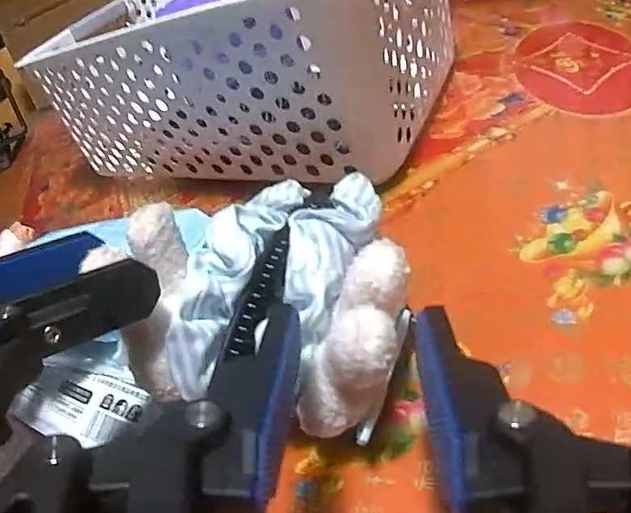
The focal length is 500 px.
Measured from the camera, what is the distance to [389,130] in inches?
9.66

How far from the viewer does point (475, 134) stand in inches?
11.24

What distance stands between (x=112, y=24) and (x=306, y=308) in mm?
372

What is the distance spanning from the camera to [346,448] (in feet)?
0.563

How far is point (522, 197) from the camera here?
0.771ft

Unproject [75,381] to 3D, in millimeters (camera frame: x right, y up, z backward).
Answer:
(-107, -58, -197)

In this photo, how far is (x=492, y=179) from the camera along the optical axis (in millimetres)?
253

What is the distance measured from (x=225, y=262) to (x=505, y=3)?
44.6 cm

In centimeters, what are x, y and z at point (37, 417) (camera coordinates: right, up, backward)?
(-12.2, -7.4, -18.5)

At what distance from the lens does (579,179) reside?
0.755ft

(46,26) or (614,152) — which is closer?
(614,152)

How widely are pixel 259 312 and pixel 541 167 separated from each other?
0.181 m

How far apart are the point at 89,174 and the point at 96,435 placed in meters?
0.304

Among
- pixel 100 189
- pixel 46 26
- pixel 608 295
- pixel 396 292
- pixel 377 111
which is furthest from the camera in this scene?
pixel 46 26

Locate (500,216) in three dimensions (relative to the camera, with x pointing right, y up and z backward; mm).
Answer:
(91, 19, -231)

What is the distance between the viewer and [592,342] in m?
0.166

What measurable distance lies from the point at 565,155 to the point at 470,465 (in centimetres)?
22.7

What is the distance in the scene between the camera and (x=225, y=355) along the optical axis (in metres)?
0.145

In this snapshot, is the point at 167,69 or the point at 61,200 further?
the point at 61,200

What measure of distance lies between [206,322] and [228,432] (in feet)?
0.238

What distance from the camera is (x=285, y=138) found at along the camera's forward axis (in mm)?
255

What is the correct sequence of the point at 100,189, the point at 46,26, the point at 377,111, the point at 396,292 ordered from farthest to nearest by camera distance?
the point at 46,26 → the point at 100,189 → the point at 377,111 → the point at 396,292

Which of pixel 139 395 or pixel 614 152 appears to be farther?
pixel 614 152
